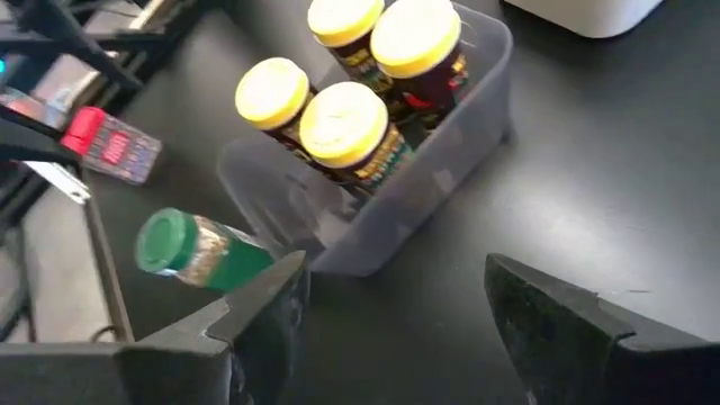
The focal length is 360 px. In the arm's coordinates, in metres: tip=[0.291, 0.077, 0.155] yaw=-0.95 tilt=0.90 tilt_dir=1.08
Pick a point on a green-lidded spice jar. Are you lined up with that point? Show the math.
Green-lidded spice jar: pixel (194, 249)
Where the gripper would land if lowered straight down: (496, 319)
Offset right in the image: about -0.170 m
Offset up in the image: about 0.043 m
Image right, in the arm's axes = (cos(yaw), sin(yaw)) = (cos(-0.95), sin(-0.95)) = (0.582, -0.813)
Image up, in the arm's axes = (-sin(yaw), cos(yaw)) = (0.813, 0.582)
Move = offset right * image right + offset up * image up = -0.170 * (0.582, -0.813) + 0.043 * (0.813, 0.582) = (-0.064, 0.163) m
New position = tip + move = (0.291, 0.077) + (-0.064, 0.163) = (0.227, 0.240) m
Length of the move = sqrt((-0.064)^2 + 0.163^2) = 0.175 m
Lined up (within 0.02 m)? 0.175 >= 0.02, so no
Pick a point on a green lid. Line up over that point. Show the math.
Green lid: pixel (169, 232)
Where the gripper would land if lowered straight down: (496, 319)
Offset right in the image: about -0.181 m
Offset up in the image: about 0.052 m
Image right, in the arm's axes = (cos(yaw), sin(yaw)) = (cos(-0.95), sin(-0.95)) = (0.582, -0.813)
Image up, in the arm's axes = (-sin(yaw), cos(yaw)) = (0.813, 0.582)
Move = offset right * image right + offset up * image up = -0.181 * (0.582, -0.813) + 0.052 * (0.813, 0.582) = (-0.063, 0.177) m
New position = tip + move = (0.291, 0.077) + (-0.063, 0.177) = (0.228, 0.254) m
Length of the move = sqrt((-0.063)^2 + 0.177^2) = 0.188 m
Lined up already (within 0.02 m)? 0.188 >= 0.02, so no
